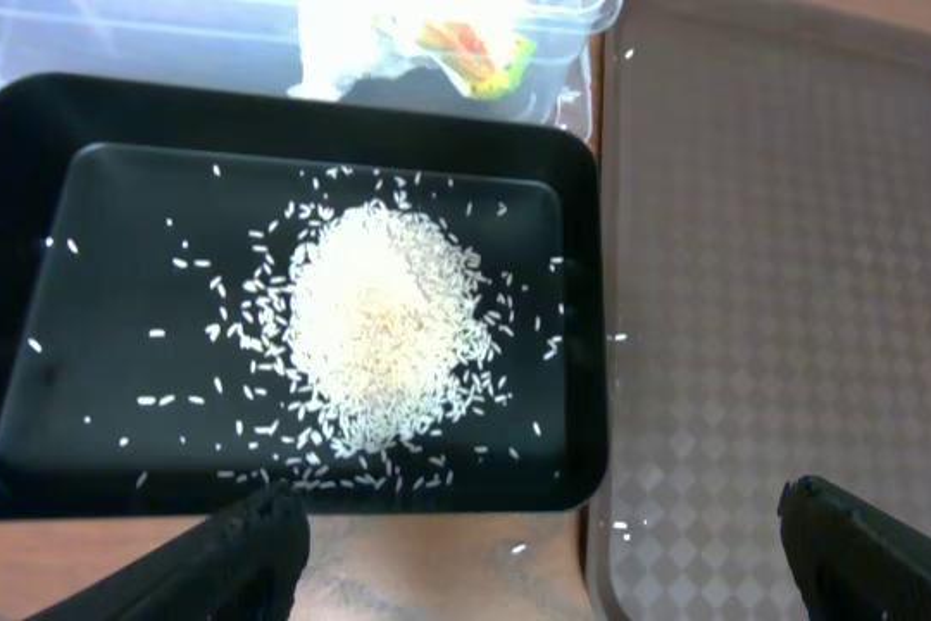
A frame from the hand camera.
The distance from the camera to the black tray near (106, 147) is 28 centimeters.
To reach the black tray near (106, 147), the hand has to go left.
